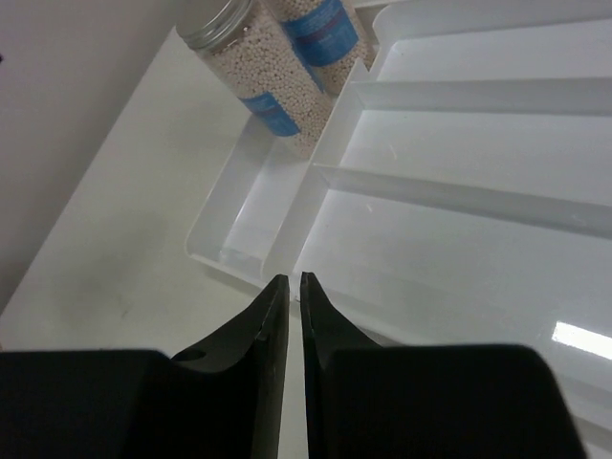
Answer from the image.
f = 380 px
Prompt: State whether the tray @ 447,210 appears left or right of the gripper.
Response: right

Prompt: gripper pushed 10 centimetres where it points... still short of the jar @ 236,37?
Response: yep

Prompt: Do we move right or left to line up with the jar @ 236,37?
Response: left

